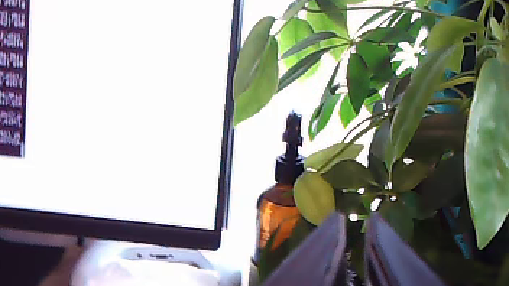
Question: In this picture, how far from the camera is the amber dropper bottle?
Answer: about 61.3cm

